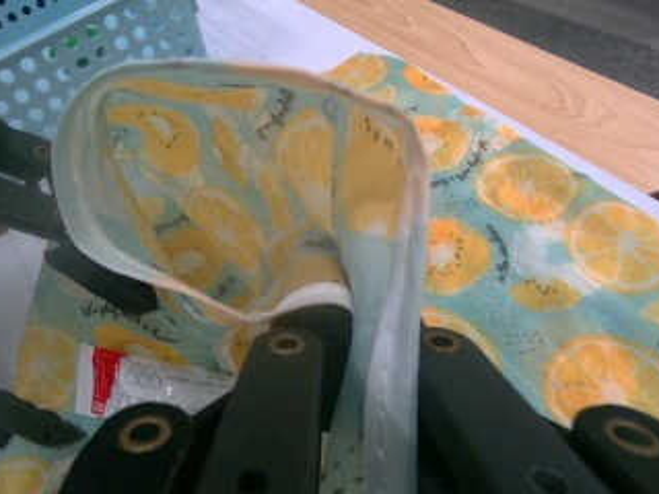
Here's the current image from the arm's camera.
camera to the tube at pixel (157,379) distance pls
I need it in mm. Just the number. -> 203
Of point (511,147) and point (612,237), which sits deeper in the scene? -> point (511,147)
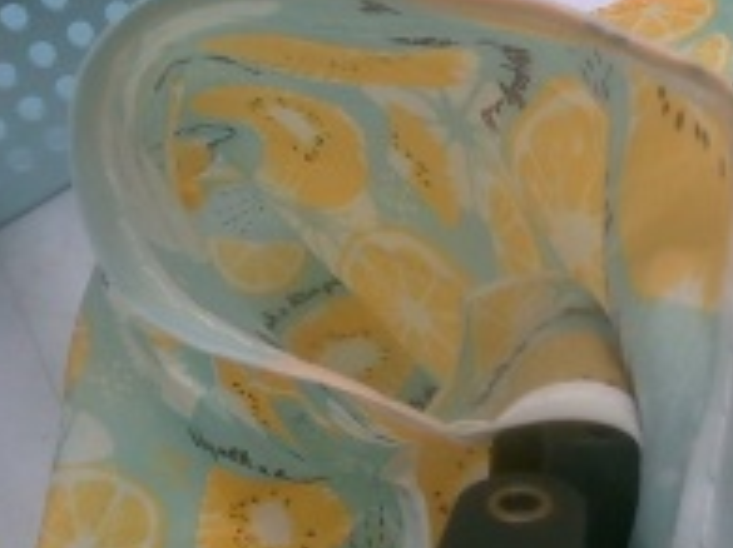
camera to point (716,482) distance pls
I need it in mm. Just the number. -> 68
